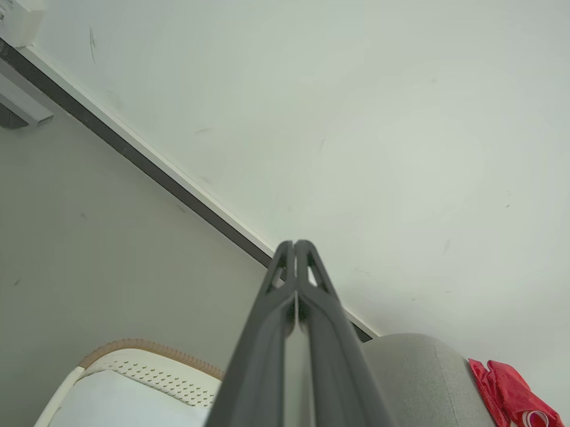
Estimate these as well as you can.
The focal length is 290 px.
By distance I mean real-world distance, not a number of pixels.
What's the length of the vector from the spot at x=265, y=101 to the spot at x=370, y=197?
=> Roughly 32.7 cm.
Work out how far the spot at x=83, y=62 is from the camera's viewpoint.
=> Roughly 60.3 cm.
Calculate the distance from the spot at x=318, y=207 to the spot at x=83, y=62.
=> Roughly 60.3 cm.
